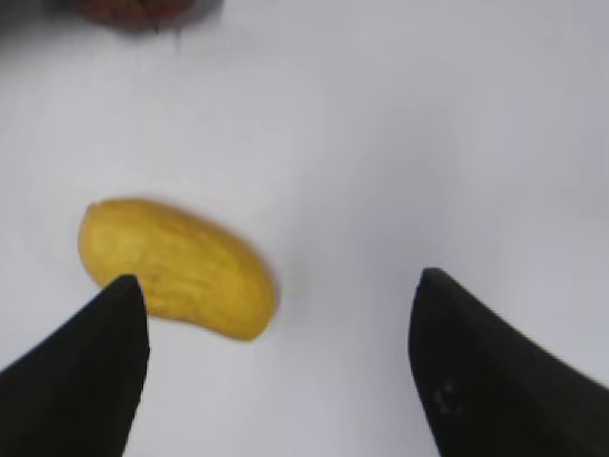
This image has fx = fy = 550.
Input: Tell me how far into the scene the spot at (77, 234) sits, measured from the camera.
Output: 0.293 m
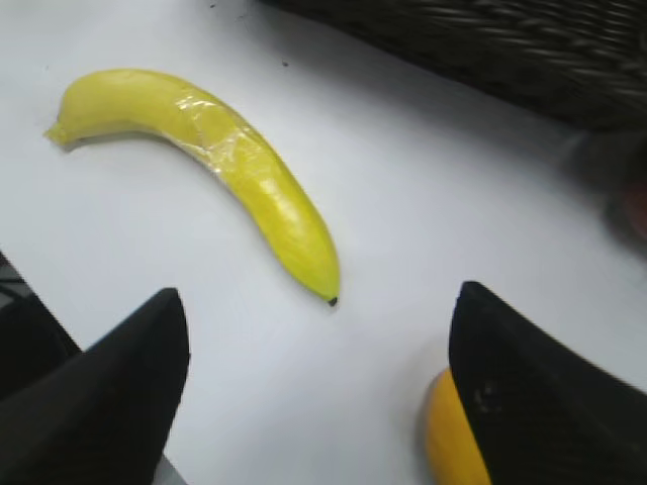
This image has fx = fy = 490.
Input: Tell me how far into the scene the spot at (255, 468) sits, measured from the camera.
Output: 0.259 m
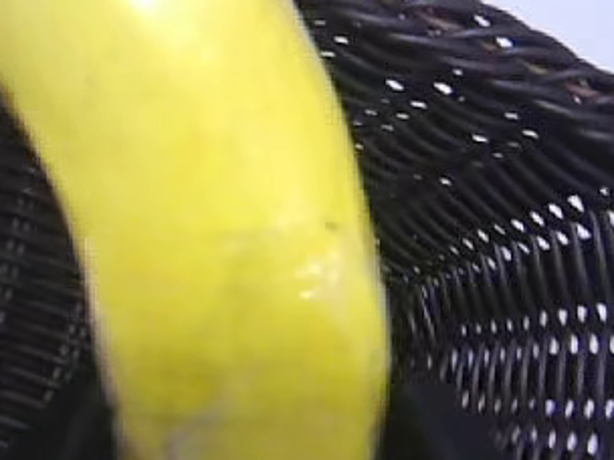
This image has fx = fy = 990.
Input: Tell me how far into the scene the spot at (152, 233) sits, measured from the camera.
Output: 0.093 m
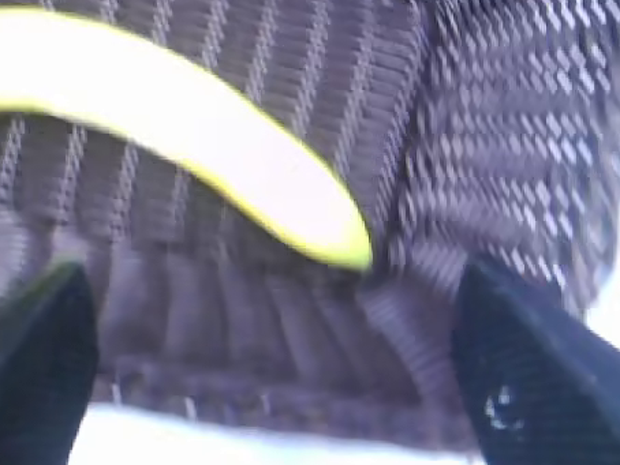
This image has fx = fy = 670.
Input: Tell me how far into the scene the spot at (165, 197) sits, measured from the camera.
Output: 0.261 m
